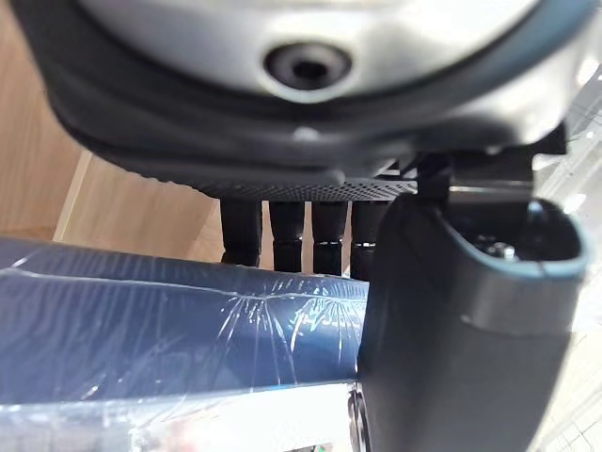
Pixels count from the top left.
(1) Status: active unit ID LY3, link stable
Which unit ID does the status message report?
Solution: LY3
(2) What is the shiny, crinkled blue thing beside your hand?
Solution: Something in a glossy plastic wrapper
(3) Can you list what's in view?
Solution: Black robot hand, shiny blue packaging, wood-look surface
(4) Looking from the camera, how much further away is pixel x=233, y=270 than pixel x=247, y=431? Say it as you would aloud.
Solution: Two centimetres
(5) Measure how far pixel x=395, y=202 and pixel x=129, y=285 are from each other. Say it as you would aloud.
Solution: Seven centimetres
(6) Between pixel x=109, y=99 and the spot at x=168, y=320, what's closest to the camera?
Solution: Pixel x=109, y=99
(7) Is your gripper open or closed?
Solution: Open, fingers extended
